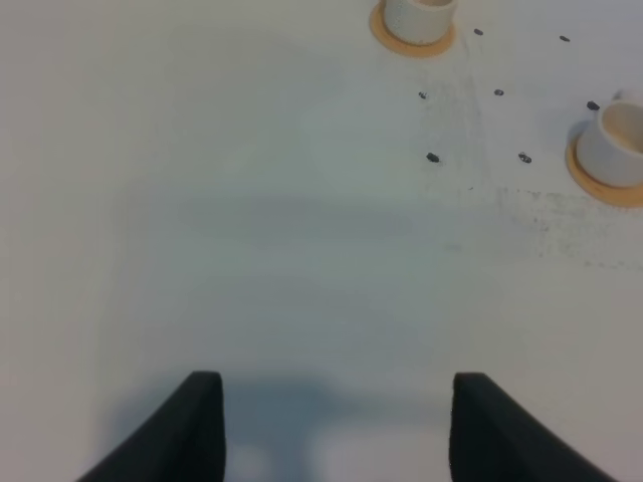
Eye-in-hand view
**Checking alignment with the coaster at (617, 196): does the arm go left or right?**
From what I can see, right.

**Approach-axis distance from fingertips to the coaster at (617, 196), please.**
Something like 11.6 inches.

